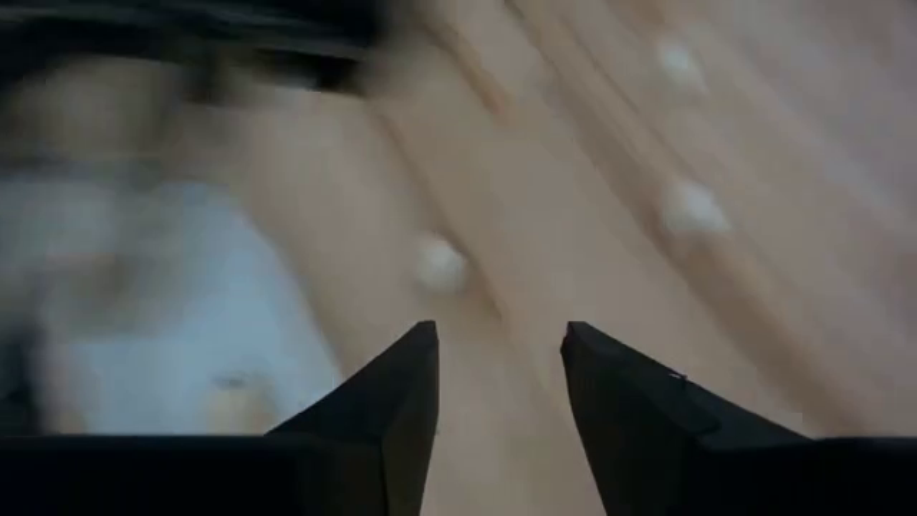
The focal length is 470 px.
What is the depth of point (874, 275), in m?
0.285
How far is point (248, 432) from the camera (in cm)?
31.5
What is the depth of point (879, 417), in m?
0.258
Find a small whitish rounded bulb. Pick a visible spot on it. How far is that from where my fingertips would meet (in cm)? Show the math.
Where the fingertips would meet: pixel (508, 340), depth ~ 10.9 cm
Small whitish rounded bulb: pixel (440, 271), depth ~ 33.7 cm
Forward = object depth - fingertip depth = 33.7 - 10.9 = 22.8 cm
Right of the fingertips ~ -2.7 cm
Down from the fingertips ~ -1.1 cm
Total distance = sqrt(forward**2 + right**2 + down**2) = sqrt(22.8**2 + (-2.7)**2 + (-1.1)**2) = 23.0 cm
